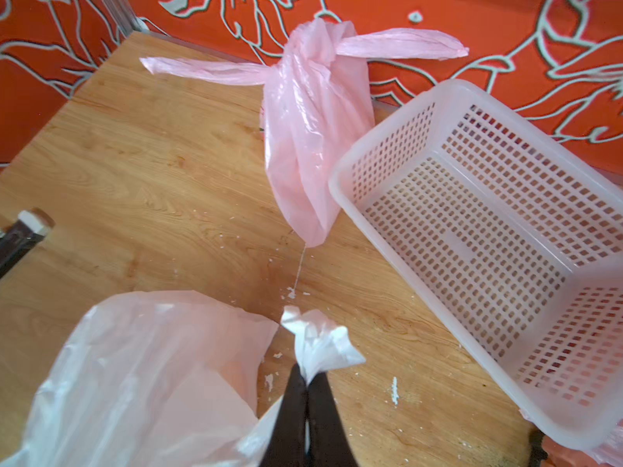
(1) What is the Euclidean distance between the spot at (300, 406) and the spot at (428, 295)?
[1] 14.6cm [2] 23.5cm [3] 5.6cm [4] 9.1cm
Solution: 2
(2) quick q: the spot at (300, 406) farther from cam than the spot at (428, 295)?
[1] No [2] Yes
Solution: 1
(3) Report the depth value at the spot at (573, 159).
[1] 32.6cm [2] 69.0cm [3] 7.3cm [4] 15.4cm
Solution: 1
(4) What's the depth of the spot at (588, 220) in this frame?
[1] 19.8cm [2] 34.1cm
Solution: 2
